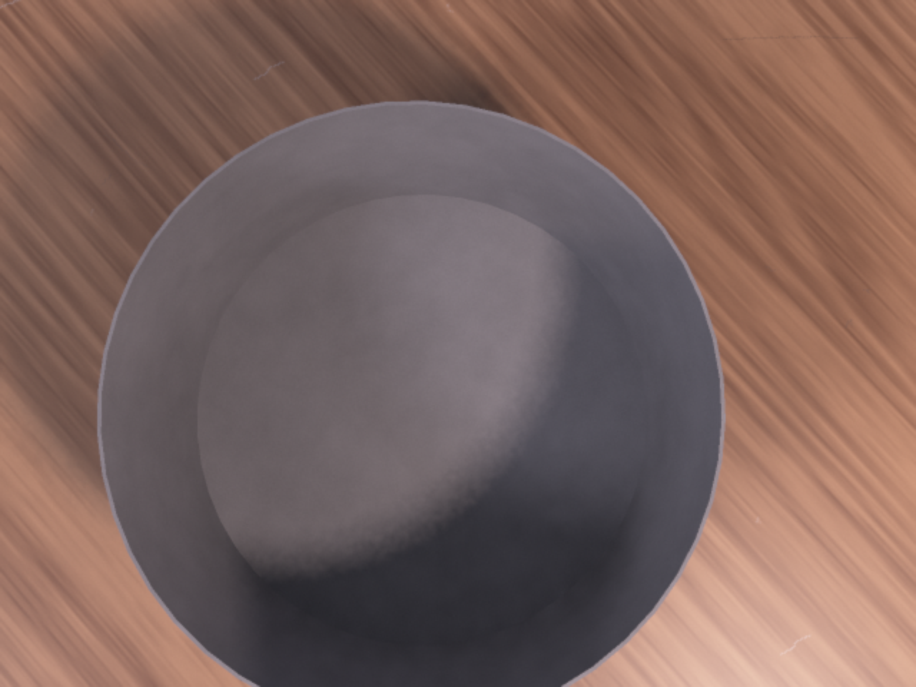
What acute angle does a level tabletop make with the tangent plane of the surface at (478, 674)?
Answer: 86°
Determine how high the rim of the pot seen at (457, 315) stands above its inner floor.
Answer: 0.107 metres
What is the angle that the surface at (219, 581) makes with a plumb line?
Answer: 4°
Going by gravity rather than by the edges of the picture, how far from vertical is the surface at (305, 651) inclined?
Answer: 4°
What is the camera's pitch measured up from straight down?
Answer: 6°
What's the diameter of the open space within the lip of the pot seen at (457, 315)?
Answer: 0.217 metres
